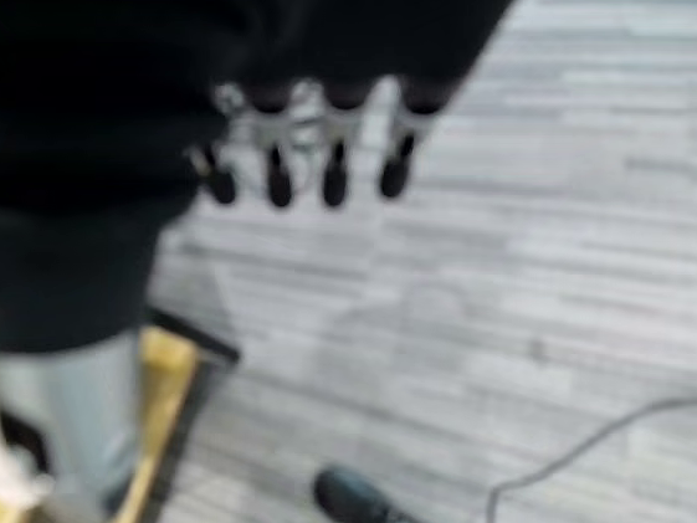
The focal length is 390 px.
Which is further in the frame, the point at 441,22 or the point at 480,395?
the point at 480,395

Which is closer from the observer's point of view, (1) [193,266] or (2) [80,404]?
(2) [80,404]

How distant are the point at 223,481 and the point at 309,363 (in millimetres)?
237

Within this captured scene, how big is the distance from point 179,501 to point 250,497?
12.7 cm

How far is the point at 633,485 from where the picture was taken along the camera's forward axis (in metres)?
0.54

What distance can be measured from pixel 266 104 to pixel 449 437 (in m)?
0.60

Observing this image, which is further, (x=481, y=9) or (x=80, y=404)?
(x=80, y=404)

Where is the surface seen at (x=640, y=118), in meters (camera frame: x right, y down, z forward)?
(0.530, -0.260, 0.772)

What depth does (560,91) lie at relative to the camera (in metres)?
0.84

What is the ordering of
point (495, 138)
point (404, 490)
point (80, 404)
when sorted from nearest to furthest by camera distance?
point (80, 404) → point (404, 490) → point (495, 138)

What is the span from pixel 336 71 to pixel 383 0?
20 millimetres

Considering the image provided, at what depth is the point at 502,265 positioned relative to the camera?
0.70m

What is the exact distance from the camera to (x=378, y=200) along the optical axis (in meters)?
0.81

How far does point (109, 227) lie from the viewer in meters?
0.07

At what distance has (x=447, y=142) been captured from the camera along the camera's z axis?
83.7 centimetres

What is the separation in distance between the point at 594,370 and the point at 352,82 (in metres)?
0.66

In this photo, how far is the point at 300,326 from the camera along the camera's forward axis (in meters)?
0.72

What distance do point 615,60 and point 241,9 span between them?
102.3cm

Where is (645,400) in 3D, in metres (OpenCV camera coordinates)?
(0.412, 0.195, 0.577)

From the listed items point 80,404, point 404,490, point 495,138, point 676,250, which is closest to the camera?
point 80,404

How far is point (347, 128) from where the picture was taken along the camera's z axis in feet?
0.44

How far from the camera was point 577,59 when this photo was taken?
0.86 metres

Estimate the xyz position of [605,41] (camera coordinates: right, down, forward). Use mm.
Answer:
(529, -454, 872)
